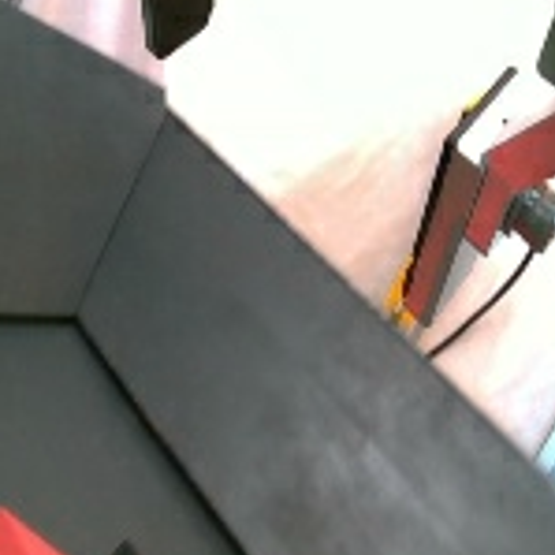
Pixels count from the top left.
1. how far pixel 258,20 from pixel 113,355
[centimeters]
I get 36.9 cm.
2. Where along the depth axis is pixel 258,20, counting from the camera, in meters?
Estimated at 0.705 m.
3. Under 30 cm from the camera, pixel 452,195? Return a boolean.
true
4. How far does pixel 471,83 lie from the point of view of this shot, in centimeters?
About 59.3 cm.
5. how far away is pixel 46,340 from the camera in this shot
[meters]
0.488 m from the camera.
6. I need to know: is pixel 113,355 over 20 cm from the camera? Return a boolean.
true
